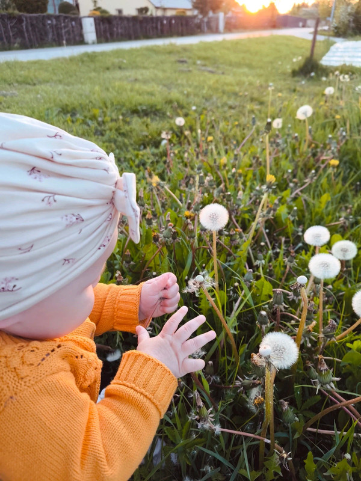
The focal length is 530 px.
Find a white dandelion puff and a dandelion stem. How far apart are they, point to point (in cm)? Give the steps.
White dandelion puff: at (280, 349), depth ≈ 54.9 cm
Dandelion stem: at (268, 412), depth ≈ 55.9 cm
Gap in the image plane ≈ 6.9 cm
Depth gap = 55.9 − 54.9 = 1.0 cm
Distance = √(gap in the image plane² + depth gap²) = √(6.9² + 1.0²) = 7.0 cm
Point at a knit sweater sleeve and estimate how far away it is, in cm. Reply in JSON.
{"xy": [116, 308], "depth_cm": 71.7}
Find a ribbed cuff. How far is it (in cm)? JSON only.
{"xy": [147, 378], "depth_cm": 56.6}
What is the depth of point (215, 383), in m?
0.686
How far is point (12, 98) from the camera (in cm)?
84.9
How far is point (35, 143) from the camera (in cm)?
49.1
